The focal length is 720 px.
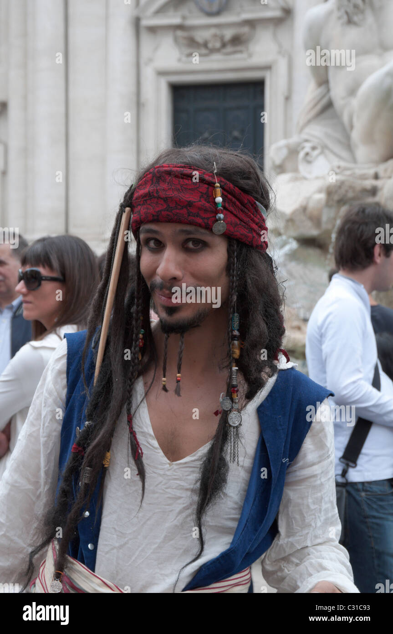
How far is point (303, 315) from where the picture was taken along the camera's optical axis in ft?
20.6

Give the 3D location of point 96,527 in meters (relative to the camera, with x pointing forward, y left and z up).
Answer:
(1.61, 0.22, -0.47)

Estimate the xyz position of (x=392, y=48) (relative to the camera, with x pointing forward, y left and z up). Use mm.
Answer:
(7473, -2022, 2772)

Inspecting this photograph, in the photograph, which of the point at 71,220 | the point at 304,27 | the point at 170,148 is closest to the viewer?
the point at 170,148

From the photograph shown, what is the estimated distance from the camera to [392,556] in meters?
2.71

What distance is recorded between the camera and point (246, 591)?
162cm

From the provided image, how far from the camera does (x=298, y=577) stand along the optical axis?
167cm

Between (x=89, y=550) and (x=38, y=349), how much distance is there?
1.16 metres

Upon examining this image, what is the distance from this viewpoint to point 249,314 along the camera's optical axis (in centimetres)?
172

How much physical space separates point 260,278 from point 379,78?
5456mm

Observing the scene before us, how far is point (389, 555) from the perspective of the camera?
8.89 feet

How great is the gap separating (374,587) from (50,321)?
5.33 ft

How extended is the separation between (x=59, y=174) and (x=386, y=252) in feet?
43.8

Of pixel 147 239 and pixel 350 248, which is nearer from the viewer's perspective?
pixel 147 239

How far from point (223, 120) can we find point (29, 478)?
14627 millimetres

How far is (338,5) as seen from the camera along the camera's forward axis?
297 inches

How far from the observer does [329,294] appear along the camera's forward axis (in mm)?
3002

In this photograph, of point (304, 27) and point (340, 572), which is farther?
point (304, 27)

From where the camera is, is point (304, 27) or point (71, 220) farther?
point (71, 220)

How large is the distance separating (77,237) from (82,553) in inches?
71.5

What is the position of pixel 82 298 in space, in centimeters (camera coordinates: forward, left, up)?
(294, 46, 8)

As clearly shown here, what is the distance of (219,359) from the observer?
173cm
